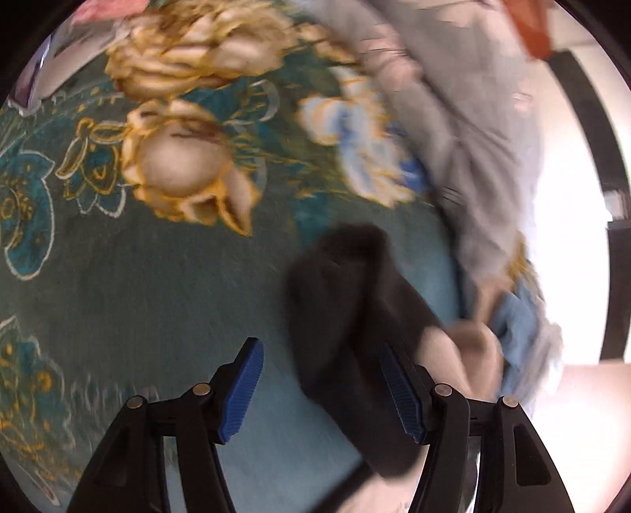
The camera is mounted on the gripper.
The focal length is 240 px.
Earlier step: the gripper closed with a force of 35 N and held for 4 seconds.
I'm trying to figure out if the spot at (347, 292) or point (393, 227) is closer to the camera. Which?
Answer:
The spot at (347, 292)
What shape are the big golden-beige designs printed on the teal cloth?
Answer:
flower-shaped
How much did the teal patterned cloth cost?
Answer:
I can't tell its price from a photo.
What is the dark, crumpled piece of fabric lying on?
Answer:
a teal floral fabric
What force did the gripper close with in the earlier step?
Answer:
35 N
